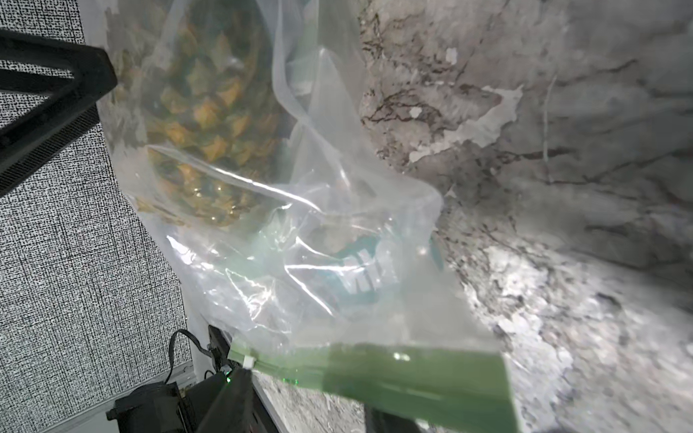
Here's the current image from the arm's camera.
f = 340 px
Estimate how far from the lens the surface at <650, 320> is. It's roughly 0.101 metres from the lens.
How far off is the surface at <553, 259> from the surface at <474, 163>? I'd say 0.038 metres.
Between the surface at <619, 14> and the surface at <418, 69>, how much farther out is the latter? It's 0.045 metres deeper.
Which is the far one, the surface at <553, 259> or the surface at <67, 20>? Farther: the surface at <67, 20>
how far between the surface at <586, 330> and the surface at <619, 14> Around 0.083 metres, point to point.
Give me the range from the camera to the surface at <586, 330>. Approximately 0.113 metres.
